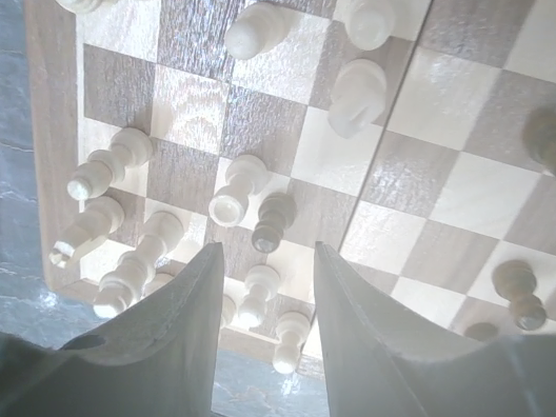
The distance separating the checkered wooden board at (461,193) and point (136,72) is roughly 13.2 centimetres.
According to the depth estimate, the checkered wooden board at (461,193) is 17.2 centimetres from the camera.
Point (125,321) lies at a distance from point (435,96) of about 12.4 centimetres.
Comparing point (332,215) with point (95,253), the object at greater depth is point (95,253).
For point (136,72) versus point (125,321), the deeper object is point (136,72).
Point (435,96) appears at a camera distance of 15.5 centimetres.
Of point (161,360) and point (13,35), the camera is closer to point (161,360).
